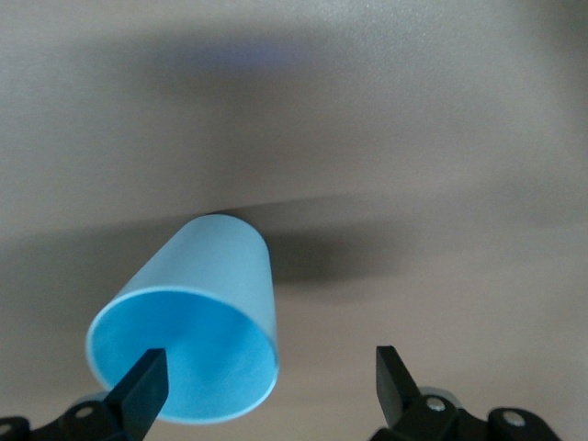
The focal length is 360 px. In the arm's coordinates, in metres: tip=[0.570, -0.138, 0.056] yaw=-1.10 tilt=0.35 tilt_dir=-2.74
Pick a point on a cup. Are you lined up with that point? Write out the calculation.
Cup: pixel (215, 346)
Where the gripper would land: (272, 351)
Gap right in the picture ≈ -0.032 m
Gap up in the picture ≈ -0.017 m
Picture right, in the arm's axes = (cos(yaw), sin(yaw)) = (cos(-1.10), sin(-1.10)) = (0.454, -0.891)
Picture up, in the arm's axes = (-sin(yaw), cos(yaw)) = (0.891, 0.454)
Move = gap right × picture right + gap up × picture up = -0.032 × (0.454, -0.891) + (-0.017) × (0.891, 0.454) = (-0.030, 0.021) m
New position = tip + move = (0.570, -0.138) + (-0.030, 0.021) = (0.540, -0.117) m
Distance to move = √((-0.030)² + 0.021²) = 0.037 m
Lined up (within 0.02 m)? 0.037 ≥ 0.02, so no
